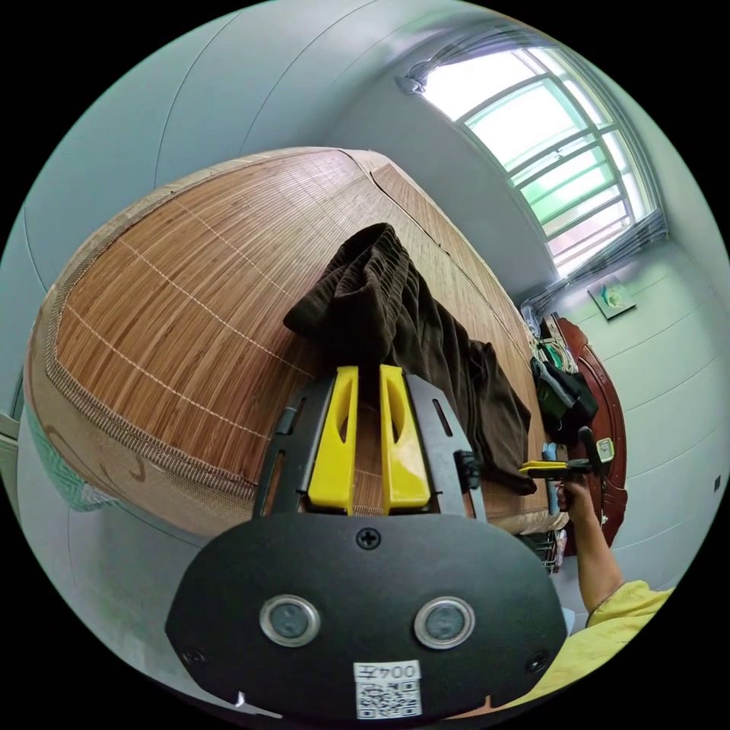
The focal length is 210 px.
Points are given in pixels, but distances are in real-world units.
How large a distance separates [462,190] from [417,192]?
853 mm

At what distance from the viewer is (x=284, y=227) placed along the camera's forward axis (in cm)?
22.0

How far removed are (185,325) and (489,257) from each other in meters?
2.333

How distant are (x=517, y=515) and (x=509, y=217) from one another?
2.218 metres

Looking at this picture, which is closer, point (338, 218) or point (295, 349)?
point (295, 349)

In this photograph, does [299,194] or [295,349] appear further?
[299,194]

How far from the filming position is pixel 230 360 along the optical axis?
0.475ft

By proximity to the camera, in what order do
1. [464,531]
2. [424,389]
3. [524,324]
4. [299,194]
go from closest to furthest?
[464,531]
[424,389]
[299,194]
[524,324]

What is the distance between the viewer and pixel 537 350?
1350 millimetres

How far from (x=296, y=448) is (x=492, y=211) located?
88.32 inches

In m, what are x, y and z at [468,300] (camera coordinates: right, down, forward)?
(0.313, -0.222, 0.603)

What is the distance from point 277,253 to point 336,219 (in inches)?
6.35

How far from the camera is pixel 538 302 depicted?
1.850 meters

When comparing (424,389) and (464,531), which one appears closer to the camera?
(464,531)

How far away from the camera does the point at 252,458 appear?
0.445 ft

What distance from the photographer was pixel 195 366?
0.126m

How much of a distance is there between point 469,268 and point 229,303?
0.961 m

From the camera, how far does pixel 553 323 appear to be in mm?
1733

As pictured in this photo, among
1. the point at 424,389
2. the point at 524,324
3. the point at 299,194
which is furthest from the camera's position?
the point at 524,324

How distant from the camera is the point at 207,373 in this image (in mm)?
131

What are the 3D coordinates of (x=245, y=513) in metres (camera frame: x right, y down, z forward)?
(-0.089, 0.103, 0.122)

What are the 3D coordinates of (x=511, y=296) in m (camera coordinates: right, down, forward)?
(1.609, -0.849, 1.998)

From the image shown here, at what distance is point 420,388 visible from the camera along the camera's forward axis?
0.104 metres
